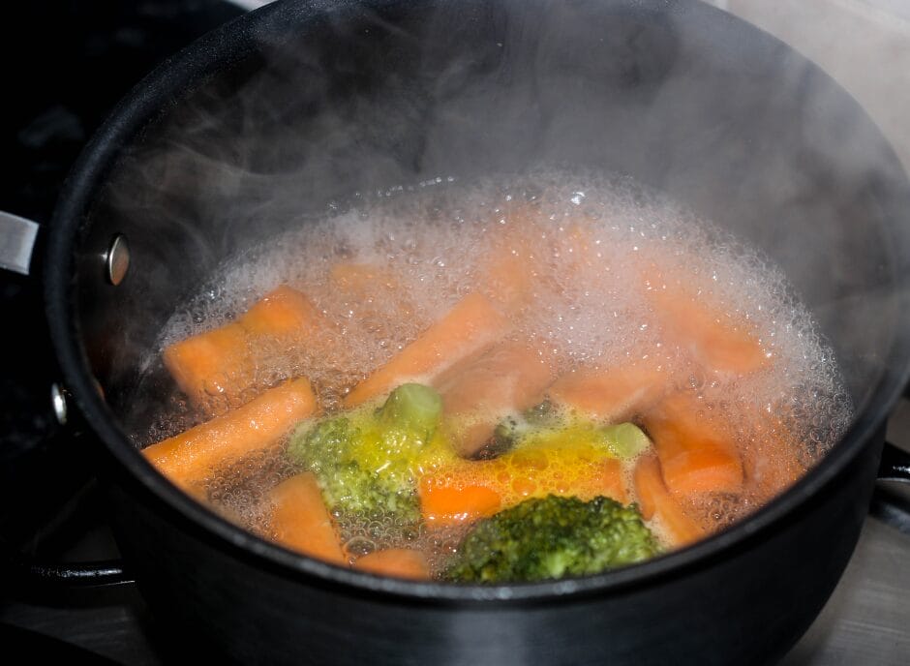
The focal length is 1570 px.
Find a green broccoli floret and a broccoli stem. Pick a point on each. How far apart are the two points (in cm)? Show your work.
Green broccoli floret: pixel (552, 541), depth ~ 36.7 cm
Broccoli stem: pixel (412, 409), depth ~ 40.6 cm
Gap across the image ~ 4.4 cm
Depth gap = 40.6 - 36.7 = 3.9 cm
Total distance = sqrt(gap across the image**2 + depth gap**2) = sqrt(4.4**2 + 3.9**2) = 5.9 cm
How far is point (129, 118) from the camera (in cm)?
40.6
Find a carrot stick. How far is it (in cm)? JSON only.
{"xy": [516, 482], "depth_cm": 40.4}
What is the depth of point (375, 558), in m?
0.40
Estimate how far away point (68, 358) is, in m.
0.35
